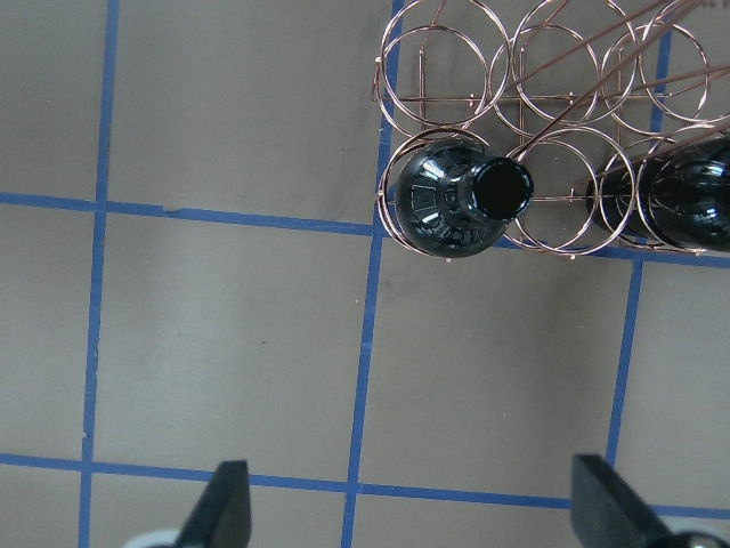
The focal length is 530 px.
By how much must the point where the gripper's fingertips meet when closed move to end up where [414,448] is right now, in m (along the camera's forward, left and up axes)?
(0.326, -0.029, -0.104)

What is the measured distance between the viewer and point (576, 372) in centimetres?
48.2

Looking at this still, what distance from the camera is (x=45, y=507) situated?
485 mm

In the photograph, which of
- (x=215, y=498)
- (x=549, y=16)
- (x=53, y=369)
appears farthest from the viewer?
(x=53, y=369)

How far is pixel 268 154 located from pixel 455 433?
0.302 m

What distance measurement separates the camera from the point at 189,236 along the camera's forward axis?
46.5 cm

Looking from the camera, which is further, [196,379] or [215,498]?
[196,379]

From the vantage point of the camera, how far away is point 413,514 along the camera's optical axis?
0.492 m

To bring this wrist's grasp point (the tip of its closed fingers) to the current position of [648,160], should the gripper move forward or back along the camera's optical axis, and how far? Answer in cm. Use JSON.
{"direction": "forward", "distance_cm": 20.1}

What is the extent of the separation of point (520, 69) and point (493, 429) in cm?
32.3

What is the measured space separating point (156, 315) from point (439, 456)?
28.7cm

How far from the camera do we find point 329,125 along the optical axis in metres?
0.459

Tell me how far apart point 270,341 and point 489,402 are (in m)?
0.207

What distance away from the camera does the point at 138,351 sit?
0.473 meters

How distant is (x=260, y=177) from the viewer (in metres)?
0.462

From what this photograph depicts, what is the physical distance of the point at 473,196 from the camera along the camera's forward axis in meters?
0.216

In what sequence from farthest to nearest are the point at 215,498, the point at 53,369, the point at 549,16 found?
1. the point at 53,369
2. the point at 549,16
3. the point at 215,498

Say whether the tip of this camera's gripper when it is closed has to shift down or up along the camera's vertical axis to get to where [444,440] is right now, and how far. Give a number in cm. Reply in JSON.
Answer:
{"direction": "down", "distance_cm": 9.6}

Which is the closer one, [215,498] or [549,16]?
[215,498]

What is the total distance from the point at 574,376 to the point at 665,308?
10.2 centimetres

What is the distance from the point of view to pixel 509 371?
481 mm

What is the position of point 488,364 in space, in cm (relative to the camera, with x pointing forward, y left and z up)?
(48.0, -10.6, -8.6)

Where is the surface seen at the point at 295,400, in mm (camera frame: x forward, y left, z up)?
(480, 69, -118)

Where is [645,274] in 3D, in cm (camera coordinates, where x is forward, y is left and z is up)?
(47.5, -24.6, -0.4)

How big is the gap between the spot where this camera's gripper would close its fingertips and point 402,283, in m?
0.316

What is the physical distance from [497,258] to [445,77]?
16.5 cm
